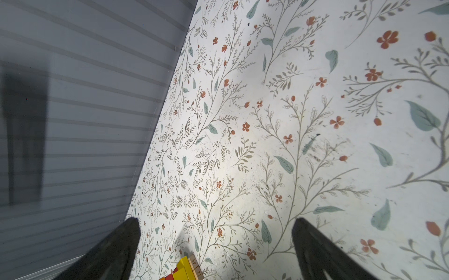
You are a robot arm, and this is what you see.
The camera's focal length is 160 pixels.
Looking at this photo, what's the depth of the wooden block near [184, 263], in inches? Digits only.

14.0

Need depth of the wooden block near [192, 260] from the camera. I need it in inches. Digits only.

14.3

